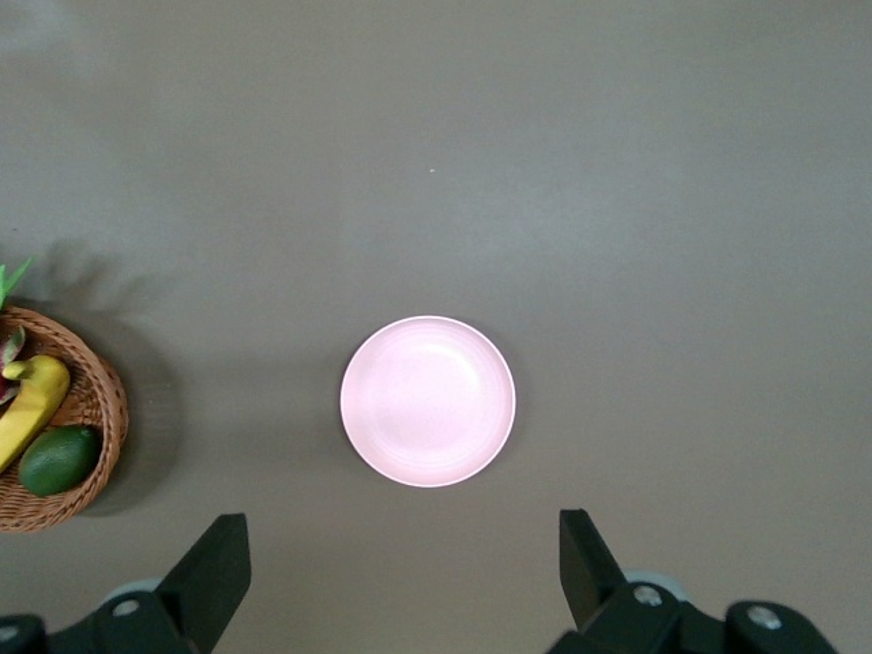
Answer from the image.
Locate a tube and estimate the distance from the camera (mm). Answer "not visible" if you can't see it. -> not visible
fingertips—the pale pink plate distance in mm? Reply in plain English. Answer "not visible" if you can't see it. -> Right now, the pale pink plate is 444 mm from the gripper tips.
